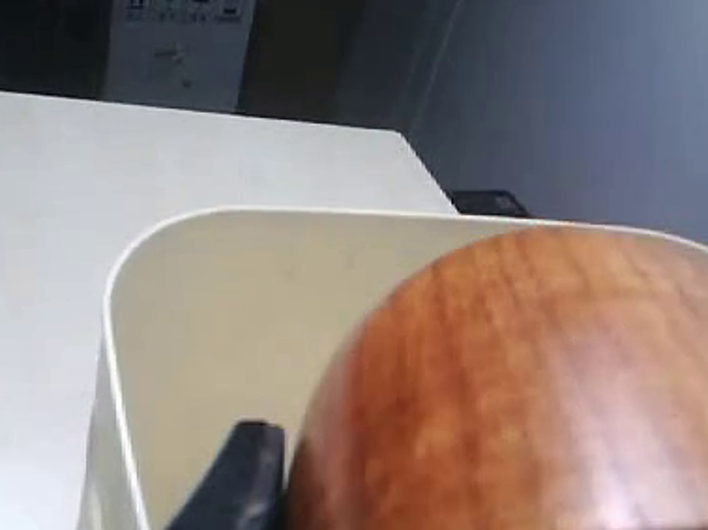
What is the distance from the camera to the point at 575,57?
1.109 m

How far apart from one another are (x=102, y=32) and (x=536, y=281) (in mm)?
1337

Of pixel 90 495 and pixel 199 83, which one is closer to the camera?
pixel 90 495

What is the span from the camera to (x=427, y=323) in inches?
3.76

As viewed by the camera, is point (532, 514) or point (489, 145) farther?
point (489, 145)

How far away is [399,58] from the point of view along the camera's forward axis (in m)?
1.604

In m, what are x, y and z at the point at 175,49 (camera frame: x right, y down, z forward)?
(-0.270, -0.325, 1.381)

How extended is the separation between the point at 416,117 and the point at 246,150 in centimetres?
98.3

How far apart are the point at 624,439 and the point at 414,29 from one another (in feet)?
5.036

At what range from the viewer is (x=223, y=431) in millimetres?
301

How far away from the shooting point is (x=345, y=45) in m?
1.656

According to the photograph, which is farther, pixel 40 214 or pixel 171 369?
pixel 40 214

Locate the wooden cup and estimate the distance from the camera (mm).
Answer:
[598, 429], 76 mm

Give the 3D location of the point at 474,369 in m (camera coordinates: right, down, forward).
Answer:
(0.011, 0.010, 0.086)

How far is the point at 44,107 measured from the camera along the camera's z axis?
561 millimetres

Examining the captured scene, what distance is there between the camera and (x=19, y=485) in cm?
33.4

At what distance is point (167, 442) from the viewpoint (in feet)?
0.927

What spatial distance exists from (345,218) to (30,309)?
0.197 metres
